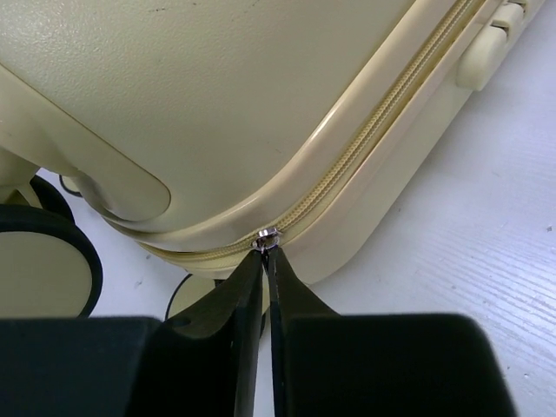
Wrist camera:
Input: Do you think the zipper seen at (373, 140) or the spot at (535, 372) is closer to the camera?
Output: The zipper seen at (373, 140).
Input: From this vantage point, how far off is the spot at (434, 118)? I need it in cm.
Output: 18.8 cm.
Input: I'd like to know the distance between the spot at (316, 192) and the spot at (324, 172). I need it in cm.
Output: 0.9 cm.
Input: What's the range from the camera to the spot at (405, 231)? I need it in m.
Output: 0.236 m.
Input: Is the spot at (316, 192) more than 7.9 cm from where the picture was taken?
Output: Yes.
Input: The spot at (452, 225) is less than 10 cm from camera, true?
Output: No.
